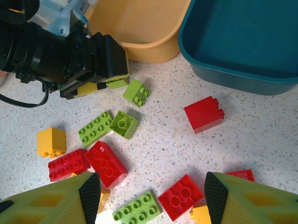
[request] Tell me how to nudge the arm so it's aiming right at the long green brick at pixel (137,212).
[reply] 1.8 centimetres to the left and 14.9 centimetres down, then it's aligned.
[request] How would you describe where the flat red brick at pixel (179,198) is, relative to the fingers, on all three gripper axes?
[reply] 3.4 centimetres to the right, 11.4 centimetres down and 8.1 centimetres forward from the fingertips.
